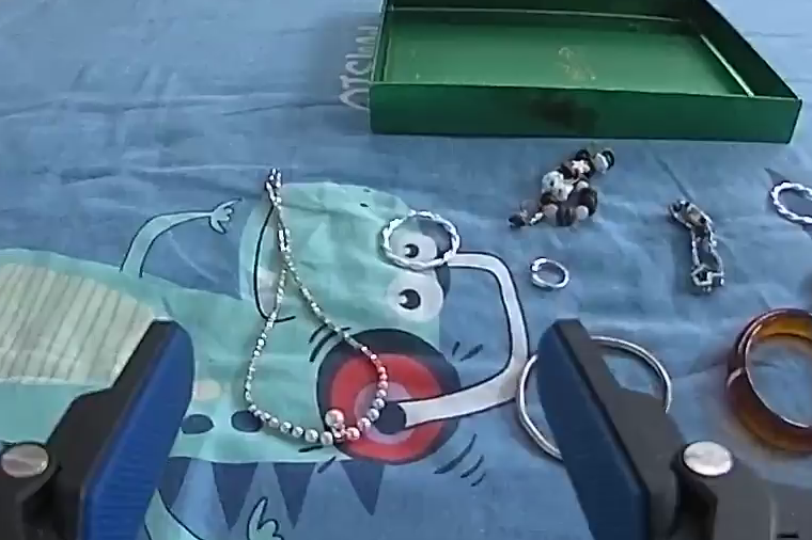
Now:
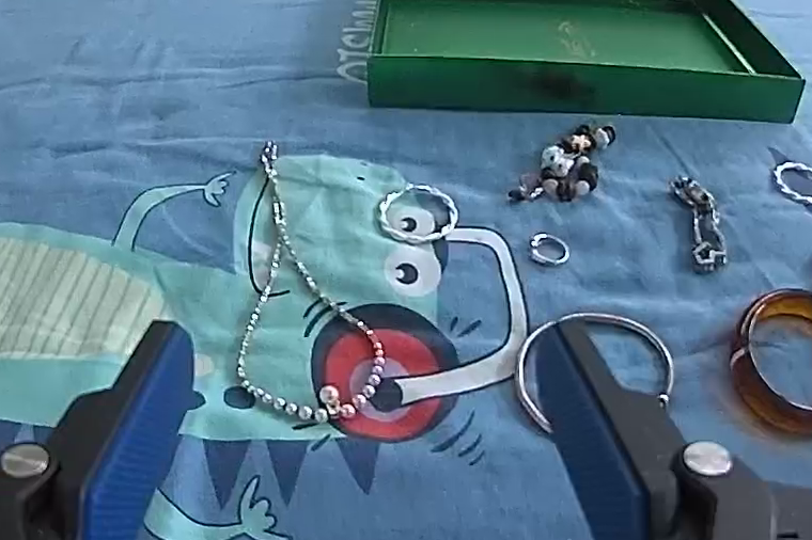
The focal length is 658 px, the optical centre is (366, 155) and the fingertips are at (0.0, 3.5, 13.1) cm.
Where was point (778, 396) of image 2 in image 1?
[774, 415]
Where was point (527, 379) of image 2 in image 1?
[528, 402]
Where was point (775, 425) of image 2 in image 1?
[771, 443]
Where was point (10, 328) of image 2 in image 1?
[19, 353]
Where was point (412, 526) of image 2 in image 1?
out of view
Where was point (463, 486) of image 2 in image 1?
[465, 506]
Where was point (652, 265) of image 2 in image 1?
[650, 288]
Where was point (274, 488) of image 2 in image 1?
[281, 509]
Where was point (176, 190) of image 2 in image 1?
[183, 217]
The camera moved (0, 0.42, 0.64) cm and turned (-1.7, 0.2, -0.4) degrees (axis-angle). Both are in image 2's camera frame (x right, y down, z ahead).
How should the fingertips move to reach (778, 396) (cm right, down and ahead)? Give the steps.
Same point in image 1: (774, 415)
Lens distortion: too large to triangulate
Estimated depth: about 22.1 cm
Right of the camera: about 17.2 cm
Down from the camera: about 10.0 cm
From the fingertips = (right, down, depth) - fingertips = (17.2, 10.0, 22.1) - (0.0, 3.5, 13.1) = (17.2, 6.5, 9.0) cm
Between the fingers? no
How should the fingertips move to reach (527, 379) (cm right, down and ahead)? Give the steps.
Same point in image 1: (528, 402)
Lens distortion: too large to triangulate
Estimated depth: about 25.8 cm
Right of the camera: about 6.7 cm
Down from the camera: about 9.4 cm
From the fingertips = (right, down, depth) - fingertips = (6.7, 9.4, 25.8) - (0.0, 3.5, 13.1) = (6.7, 5.9, 12.7) cm
Between the fingers? no
